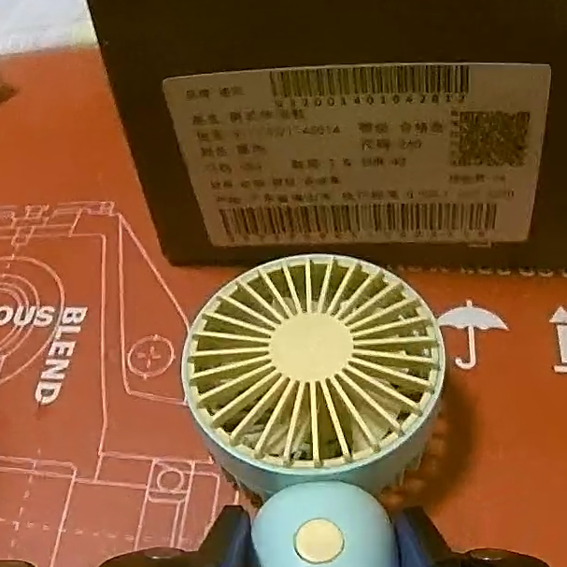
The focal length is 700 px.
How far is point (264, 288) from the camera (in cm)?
15.8
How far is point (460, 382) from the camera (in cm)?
19.9
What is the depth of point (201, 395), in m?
0.141
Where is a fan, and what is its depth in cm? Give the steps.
Pixel: (317, 357)
Endpoints: (183, 379), (443, 368)
Size in the image = sqrt((443 - 183)**2 + (379 - 368)**2) = 260 px
Physical size ~ 5.4 cm
Depth = focal length * physical size / size in the image = 700 * 5.4 / 260 = 14.5 cm
